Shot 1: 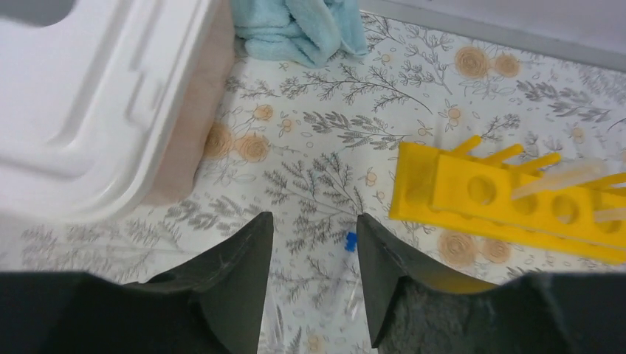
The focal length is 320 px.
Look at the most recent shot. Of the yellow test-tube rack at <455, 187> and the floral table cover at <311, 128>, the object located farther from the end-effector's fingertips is the floral table cover.
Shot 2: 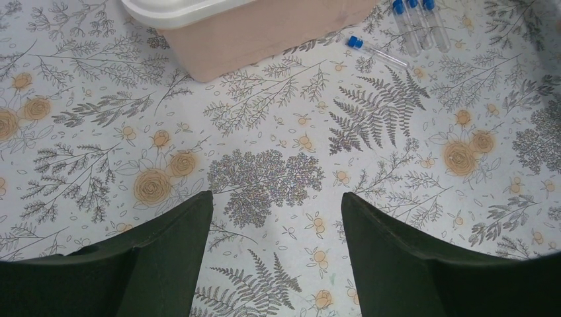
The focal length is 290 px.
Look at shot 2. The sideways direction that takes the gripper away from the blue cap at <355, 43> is left.
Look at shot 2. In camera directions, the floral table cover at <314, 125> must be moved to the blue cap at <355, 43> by 6 centimeters to the right, 11 centimeters up and 2 centimeters forward.
